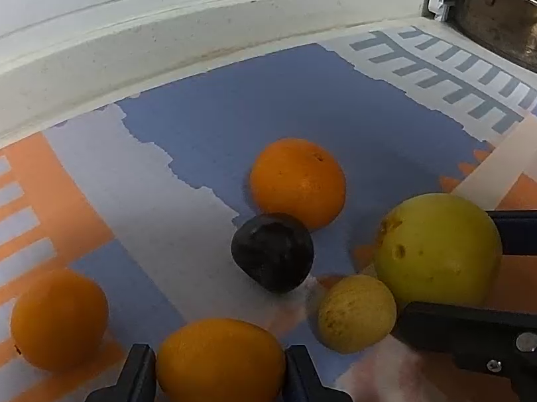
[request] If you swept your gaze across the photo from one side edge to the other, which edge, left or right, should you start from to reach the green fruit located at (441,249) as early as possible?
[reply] Right
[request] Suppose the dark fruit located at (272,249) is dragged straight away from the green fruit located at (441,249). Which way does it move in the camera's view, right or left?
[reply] Left
